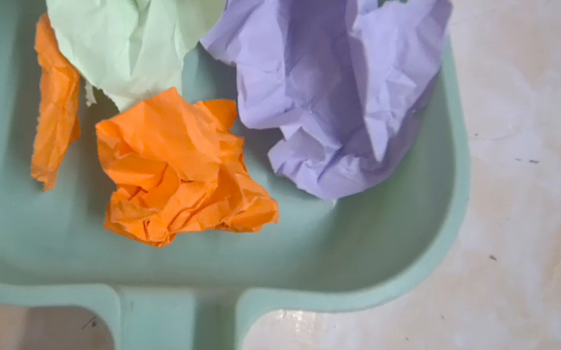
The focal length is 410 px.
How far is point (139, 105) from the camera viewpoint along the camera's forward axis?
9.7 centimetres

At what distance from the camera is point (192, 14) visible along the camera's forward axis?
10.6 centimetres

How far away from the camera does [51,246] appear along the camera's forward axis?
0.10 meters

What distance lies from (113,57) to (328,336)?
0.357ft

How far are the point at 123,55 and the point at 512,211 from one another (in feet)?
0.46

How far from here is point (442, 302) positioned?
160 millimetres

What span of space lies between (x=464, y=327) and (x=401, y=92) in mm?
88

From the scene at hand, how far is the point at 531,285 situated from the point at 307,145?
101mm

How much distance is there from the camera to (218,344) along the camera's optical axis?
8.1 centimetres

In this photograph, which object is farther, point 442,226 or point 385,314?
point 385,314

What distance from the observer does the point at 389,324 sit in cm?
15.3

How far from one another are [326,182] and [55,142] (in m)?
0.08

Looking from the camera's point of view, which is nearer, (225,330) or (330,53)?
(225,330)

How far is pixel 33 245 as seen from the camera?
10.3cm

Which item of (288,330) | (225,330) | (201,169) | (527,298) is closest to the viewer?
(225,330)

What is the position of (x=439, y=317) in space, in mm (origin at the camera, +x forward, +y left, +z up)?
(160, -51, -46)

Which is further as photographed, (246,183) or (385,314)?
(385,314)

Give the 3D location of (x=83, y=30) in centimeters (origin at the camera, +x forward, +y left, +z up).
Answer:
(9.5, 4.9, 3.4)

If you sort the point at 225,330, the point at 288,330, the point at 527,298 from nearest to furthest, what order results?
the point at 225,330, the point at 288,330, the point at 527,298

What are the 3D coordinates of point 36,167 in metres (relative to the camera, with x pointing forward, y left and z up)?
(0.101, 0.067, 0.002)

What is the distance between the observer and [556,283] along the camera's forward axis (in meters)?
0.17

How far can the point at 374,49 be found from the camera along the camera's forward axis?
4.47 inches

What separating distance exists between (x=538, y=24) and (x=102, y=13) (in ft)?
0.49
